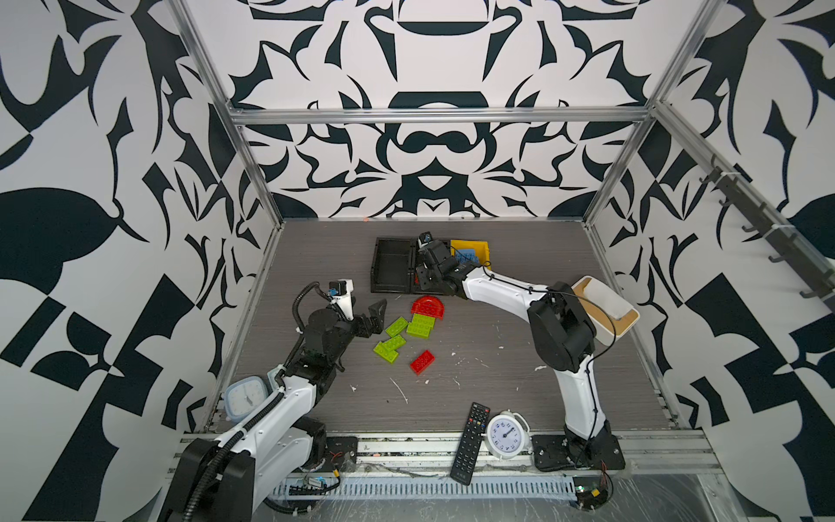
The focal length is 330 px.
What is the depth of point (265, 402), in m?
0.529
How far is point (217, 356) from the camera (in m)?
0.912
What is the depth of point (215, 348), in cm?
91.7
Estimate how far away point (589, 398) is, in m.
0.608
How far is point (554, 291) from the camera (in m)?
0.570
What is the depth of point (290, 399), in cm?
54.7
